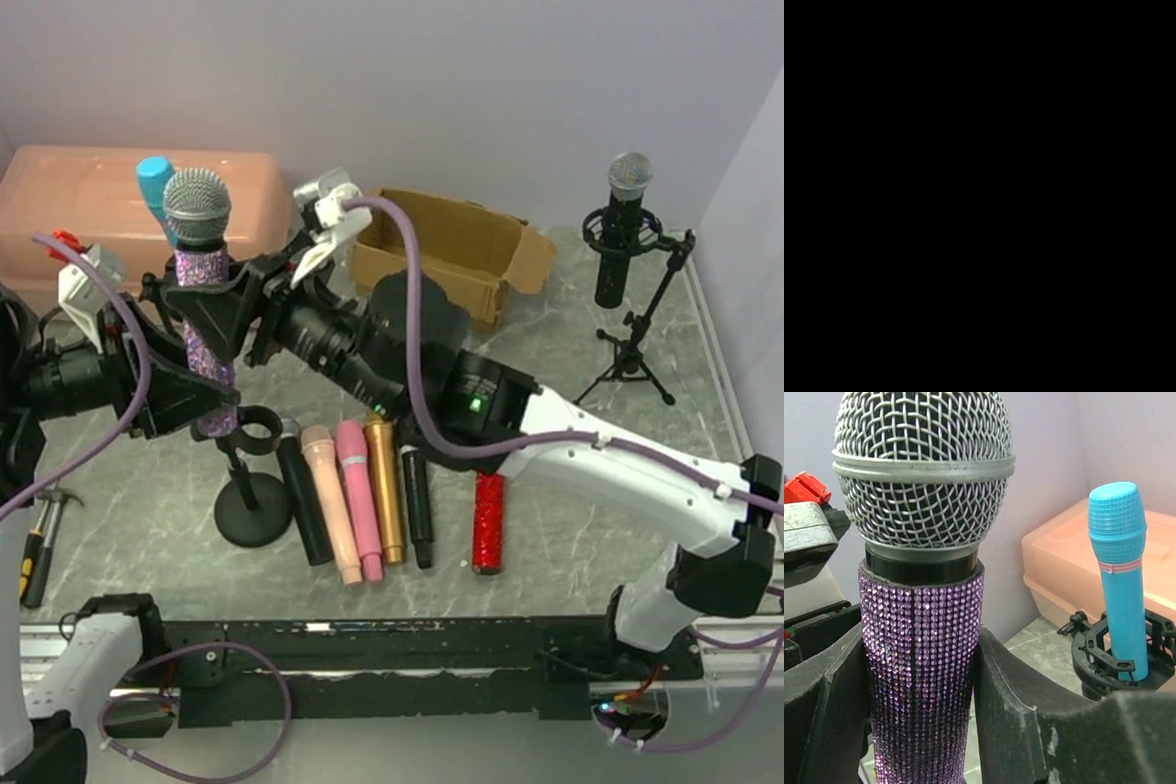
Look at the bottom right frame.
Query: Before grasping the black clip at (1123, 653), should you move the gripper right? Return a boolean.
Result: True
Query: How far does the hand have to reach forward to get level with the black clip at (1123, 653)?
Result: Around 93 millimetres to go.
